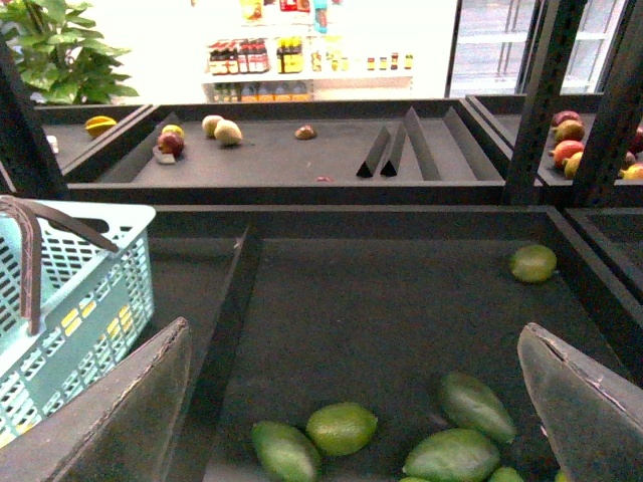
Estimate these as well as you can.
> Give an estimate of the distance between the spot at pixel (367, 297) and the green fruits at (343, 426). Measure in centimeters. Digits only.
28.9
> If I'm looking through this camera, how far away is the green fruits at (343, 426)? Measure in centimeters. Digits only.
46.5
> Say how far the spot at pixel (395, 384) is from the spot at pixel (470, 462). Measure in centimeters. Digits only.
16.0
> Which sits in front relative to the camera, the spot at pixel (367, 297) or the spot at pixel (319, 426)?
spot at pixel (319, 426)
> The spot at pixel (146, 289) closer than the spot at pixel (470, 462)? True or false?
False
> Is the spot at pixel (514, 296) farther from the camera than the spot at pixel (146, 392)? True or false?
True
